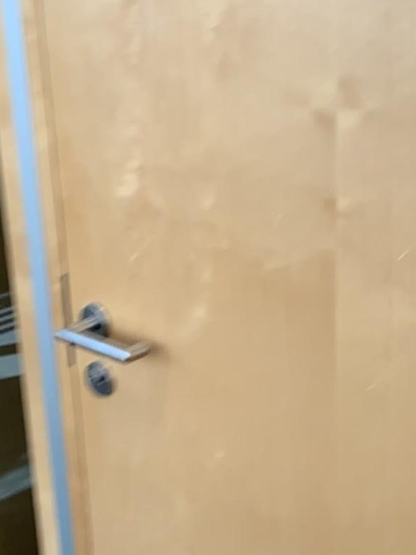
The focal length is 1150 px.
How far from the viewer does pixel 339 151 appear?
125 cm

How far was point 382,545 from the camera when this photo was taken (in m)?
1.35

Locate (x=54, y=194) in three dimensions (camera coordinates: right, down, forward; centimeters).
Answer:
(-21, -11, 161)

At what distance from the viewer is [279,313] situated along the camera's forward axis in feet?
4.51

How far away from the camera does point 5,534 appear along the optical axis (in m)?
2.37

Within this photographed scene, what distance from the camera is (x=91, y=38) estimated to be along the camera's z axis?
4.86ft

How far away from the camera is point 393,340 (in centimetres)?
126

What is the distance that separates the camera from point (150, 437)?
1612 millimetres

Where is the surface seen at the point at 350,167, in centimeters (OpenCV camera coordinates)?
(15, -12, 125)

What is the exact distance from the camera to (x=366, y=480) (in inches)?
52.8

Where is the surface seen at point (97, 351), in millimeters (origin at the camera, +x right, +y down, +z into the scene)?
(-159, 106, 1649)

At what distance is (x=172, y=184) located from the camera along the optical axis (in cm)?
145
